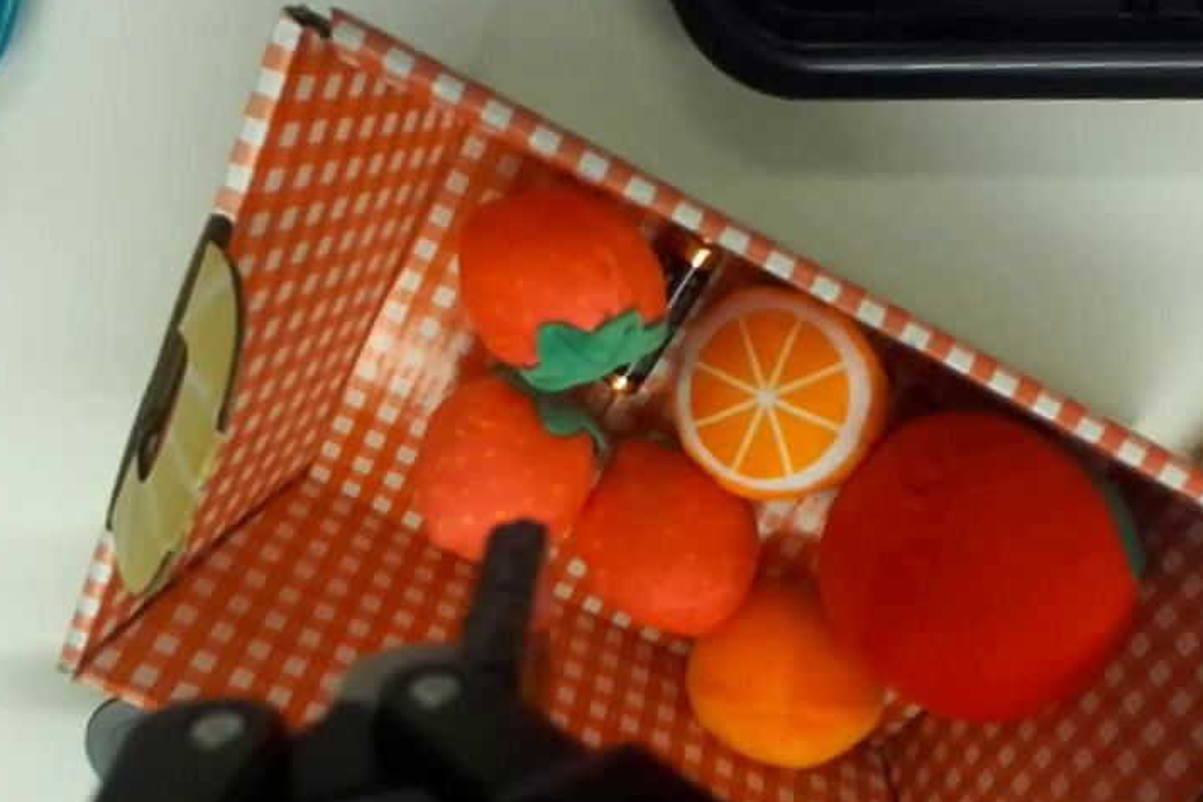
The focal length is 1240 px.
- In a left-to-right mirrored copy of this picture, which half holds the red plushy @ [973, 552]: right or left?
- Left.
- From the point of view of a person staring straight into this camera, is the red plushy toward their left or right?
- Left.
